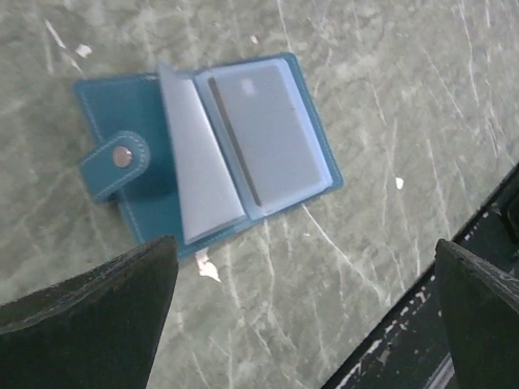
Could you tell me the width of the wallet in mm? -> 107
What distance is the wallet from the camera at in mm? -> 268
